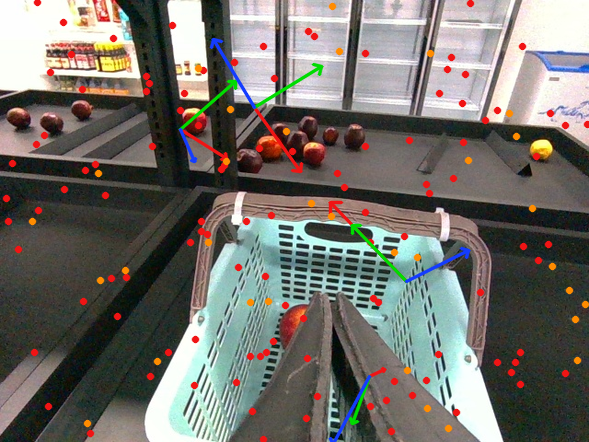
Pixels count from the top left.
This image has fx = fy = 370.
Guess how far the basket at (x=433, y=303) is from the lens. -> Approximately 44.1 cm.
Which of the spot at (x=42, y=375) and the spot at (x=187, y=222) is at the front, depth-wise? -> The spot at (x=42, y=375).
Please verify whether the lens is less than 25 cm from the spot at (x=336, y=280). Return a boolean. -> False
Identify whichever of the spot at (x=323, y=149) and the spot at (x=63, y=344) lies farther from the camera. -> The spot at (x=323, y=149).
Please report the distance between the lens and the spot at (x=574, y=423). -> Approximately 49.1 cm.
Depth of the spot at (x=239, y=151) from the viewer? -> Approximately 109.2 cm.
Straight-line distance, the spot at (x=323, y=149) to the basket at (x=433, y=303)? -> Approximately 84.5 cm.
